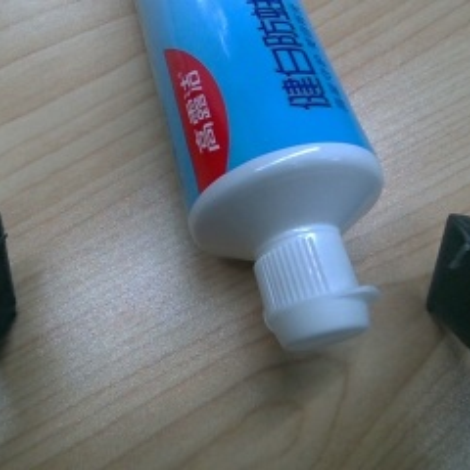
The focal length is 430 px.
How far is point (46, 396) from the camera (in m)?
0.088
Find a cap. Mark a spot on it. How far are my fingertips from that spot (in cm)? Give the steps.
Where the fingertips would meet: pixel (231, 242), depth: about 11.2 cm
Cap: pixel (316, 300), depth: about 6.9 cm
Ahead = object depth - fingertip depth = 6.9 - 11.2 = -4.3 cm
Right of the fingertips: about 1.0 cm
Down from the fingertips: about 0.9 cm
Distance = sqrt(ahead^2 + right^2 + down^2) = sqrt((-4.3)^2 + 1.0^2 + 0.9^2) = 4.5 cm
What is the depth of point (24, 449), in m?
0.085
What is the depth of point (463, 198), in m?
0.108
